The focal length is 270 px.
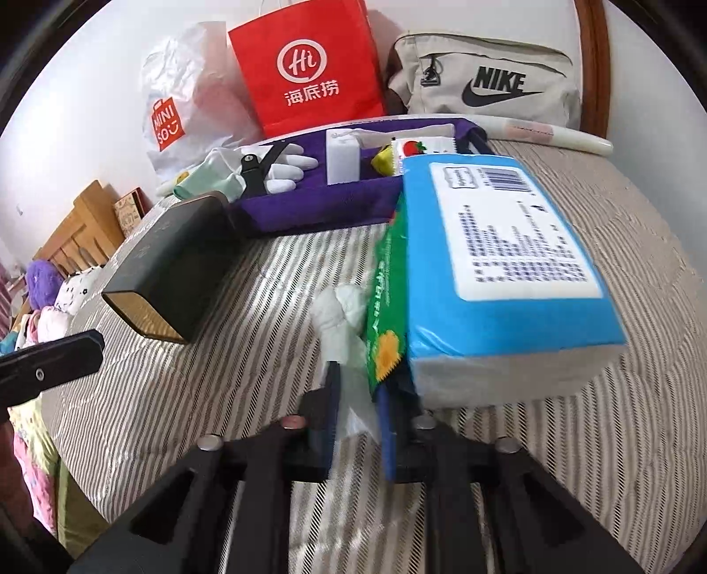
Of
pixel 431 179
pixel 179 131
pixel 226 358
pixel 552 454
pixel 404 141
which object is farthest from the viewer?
pixel 179 131

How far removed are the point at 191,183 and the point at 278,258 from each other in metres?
0.160

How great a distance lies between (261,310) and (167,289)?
0.071 metres

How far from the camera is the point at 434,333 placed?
0.270ft

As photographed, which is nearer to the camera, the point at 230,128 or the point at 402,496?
the point at 402,496

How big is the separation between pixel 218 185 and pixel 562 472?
15.55 inches

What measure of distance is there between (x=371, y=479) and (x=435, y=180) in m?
0.159

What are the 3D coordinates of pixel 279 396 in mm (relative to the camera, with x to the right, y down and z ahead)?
(-44, 53, 140)

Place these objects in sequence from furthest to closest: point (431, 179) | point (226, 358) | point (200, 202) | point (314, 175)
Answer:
1. point (314, 175)
2. point (200, 202)
3. point (226, 358)
4. point (431, 179)

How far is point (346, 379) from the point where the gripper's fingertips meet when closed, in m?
0.008

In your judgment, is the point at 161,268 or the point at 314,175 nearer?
the point at 161,268

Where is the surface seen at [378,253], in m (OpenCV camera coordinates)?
(0.014, -0.035, 0.199)

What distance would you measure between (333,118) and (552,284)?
45.6 centimetres

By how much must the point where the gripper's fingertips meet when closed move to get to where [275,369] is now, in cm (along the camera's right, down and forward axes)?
(-5.0, 0.4, 2.3)

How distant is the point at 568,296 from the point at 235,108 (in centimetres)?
56.3

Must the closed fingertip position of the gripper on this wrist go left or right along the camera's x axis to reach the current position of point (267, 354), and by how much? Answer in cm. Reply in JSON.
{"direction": "left", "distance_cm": 5.8}

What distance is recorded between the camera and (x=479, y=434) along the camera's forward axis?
0.108m

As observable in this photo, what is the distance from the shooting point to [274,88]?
35.2cm

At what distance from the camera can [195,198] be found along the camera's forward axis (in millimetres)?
203

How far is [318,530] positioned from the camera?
0.300 feet

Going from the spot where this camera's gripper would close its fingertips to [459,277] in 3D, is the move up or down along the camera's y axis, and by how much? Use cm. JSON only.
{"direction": "up", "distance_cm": 4.5}

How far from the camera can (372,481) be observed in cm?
10.5

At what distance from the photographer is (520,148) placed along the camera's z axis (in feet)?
0.987

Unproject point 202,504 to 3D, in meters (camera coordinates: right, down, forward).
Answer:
(-0.036, 0.047, 0.041)

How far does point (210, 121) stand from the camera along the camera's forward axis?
0.355 metres

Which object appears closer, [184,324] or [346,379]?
[346,379]

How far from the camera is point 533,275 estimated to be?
0.087m
